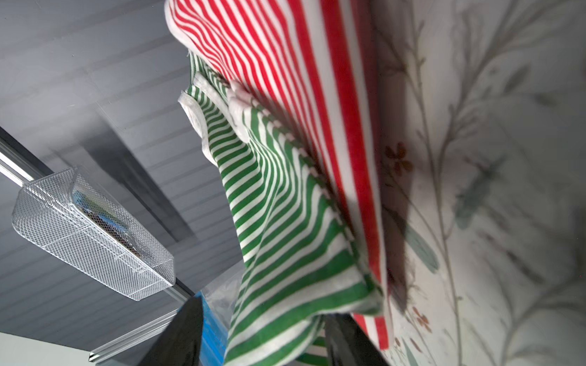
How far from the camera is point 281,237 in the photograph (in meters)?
0.098

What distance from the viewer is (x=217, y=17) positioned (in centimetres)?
10.9

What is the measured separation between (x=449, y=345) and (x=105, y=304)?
3.336 ft

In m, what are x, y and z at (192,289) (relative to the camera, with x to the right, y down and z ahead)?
(-0.416, 0.404, 0.935)

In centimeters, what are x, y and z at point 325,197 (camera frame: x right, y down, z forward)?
(1.1, 0.5, 8.7)

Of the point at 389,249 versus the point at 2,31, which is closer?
the point at 389,249

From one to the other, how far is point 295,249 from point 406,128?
5.5 centimetres

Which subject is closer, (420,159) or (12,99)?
(420,159)

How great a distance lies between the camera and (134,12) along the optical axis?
1.138 ft

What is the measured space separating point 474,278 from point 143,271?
0.662 m

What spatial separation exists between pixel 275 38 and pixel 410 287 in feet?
0.401

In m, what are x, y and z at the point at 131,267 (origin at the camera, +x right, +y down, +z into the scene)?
(-0.386, 0.187, 0.527)

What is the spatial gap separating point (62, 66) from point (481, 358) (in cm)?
56.5

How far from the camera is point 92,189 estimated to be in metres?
0.439

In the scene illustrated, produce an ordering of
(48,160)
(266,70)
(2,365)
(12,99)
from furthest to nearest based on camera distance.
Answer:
(2,365) → (48,160) → (12,99) → (266,70)

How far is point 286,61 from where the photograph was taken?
8.3cm

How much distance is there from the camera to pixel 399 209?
0.107 m

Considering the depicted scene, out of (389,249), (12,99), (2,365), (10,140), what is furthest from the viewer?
(2,365)

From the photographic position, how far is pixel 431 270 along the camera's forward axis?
104 millimetres

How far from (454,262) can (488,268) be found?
1.3 centimetres

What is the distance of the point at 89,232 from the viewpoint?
418 mm

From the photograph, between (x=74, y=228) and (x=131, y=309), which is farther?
(x=131, y=309)

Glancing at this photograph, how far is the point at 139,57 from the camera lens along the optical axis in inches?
15.19
